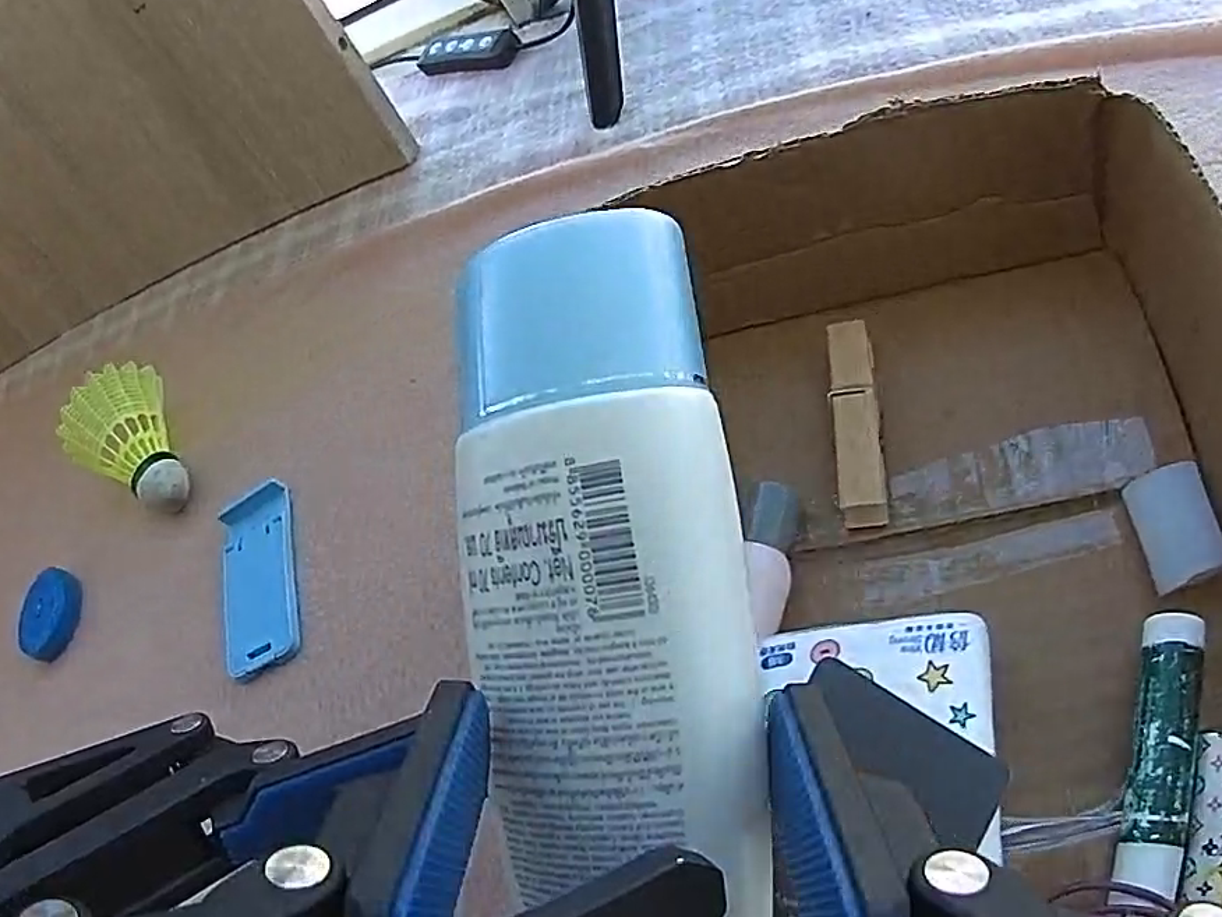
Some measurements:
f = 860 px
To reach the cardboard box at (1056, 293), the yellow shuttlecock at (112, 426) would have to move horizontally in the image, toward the right.
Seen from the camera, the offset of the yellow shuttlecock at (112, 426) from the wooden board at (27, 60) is 3.7 inches to the right, 8.4 inches down and 0.0 inches forward.
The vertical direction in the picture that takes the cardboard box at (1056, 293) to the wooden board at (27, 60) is up.
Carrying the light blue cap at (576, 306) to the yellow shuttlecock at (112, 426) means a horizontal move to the left in the frame.
